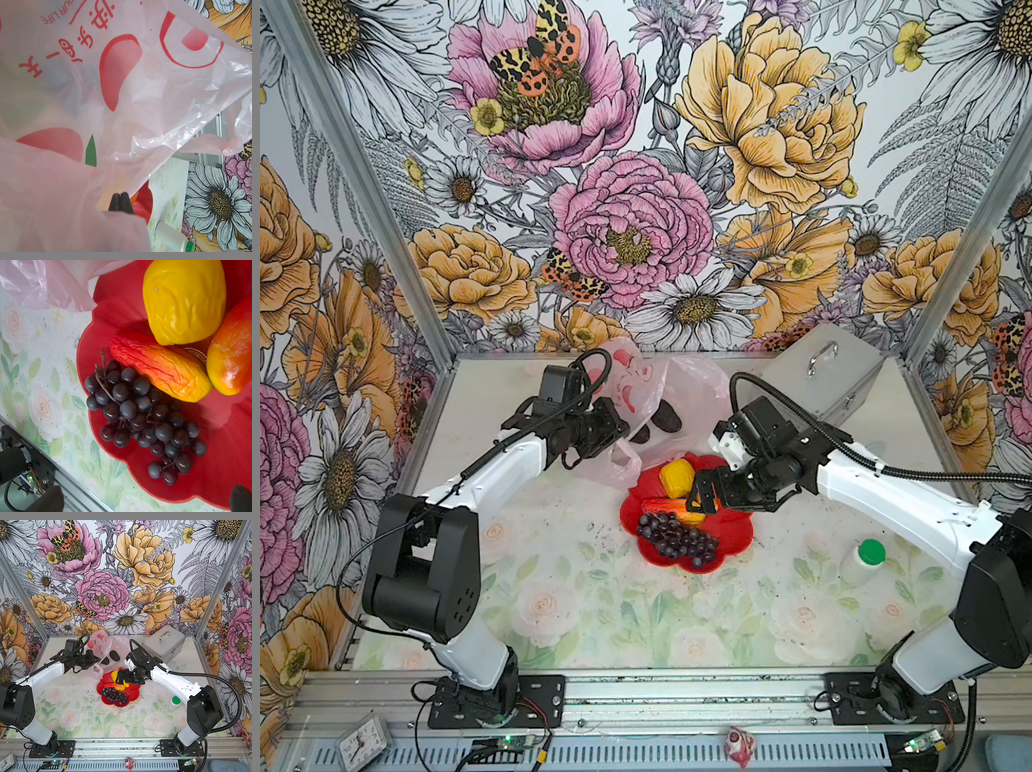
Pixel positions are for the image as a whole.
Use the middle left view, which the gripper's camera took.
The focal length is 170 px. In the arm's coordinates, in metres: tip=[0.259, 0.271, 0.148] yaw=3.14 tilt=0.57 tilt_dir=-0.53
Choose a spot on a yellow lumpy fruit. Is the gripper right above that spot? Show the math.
Yellow lumpy fruit: at (184, 290)
Where the gripper would land: (193, 428)
Error right in the image ~ 0.000 m
Error up in the image ~ 0.113 m
Image right, in the arm's axes = (cos(yaw), sin(yaw)) = (cos(3.14), sin(3.14)) = (-1.000, 0.002)
Image up, in the arm's axes = (-sin(yaw), cos(yaw)) = (-0.002, -1.000)
Move = error right * image right + error up * image up = 0.000 * (-1.000, 0.002) + 0.113 * (-0.002, -1.000) = (0.000, -0.113) m
Target = tip + move = (0.259, 0.271) + (0.000, -0.113) = (0.259, 0.158) m
Distance to move = sqrt(0.000**2 + (-0.113)**2) = 0.113 m
Lined up (within 0.02 m)? 0.113 >= 0.02, so no
